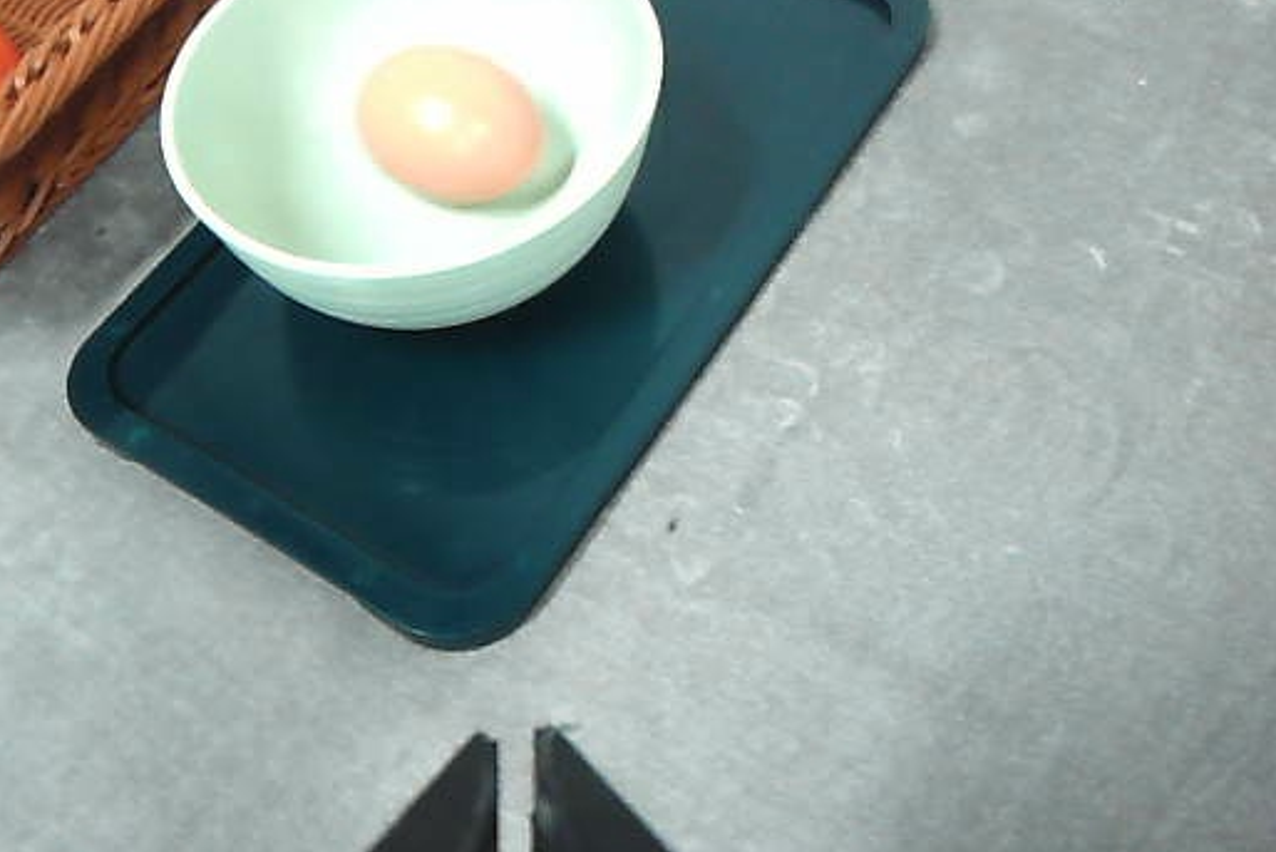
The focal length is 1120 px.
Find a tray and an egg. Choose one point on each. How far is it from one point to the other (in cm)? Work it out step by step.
Tray: at (433, 470), depth ≈ 31.1 cm
Egg: at (450, 122), depth ≈ 31.8 cm
Difference in the image plane ≈ 9.9 cm
Depth difference = 31.8 - 31.1 = 0.7 cm
Distance = sqrt(difference in the image plane^2 + depth difference^2) = sqrt(9.9^2 + 0.7^2) = 9.9 cm
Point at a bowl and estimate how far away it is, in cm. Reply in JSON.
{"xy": [261, 147], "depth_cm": 33.3}
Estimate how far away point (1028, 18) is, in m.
0.362
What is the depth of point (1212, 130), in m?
0.334
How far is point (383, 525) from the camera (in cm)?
30.4
